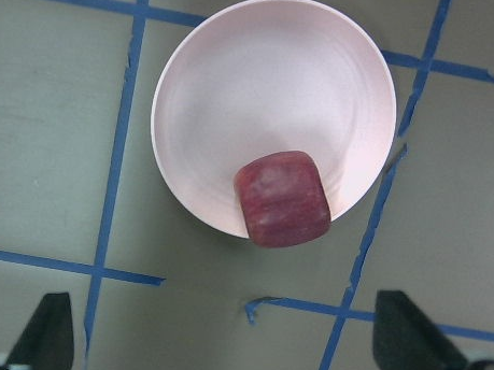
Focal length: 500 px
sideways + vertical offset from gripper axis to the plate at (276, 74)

right 6 centimetres, then up 7 centimetres

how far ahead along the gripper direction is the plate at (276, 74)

28 centimetres

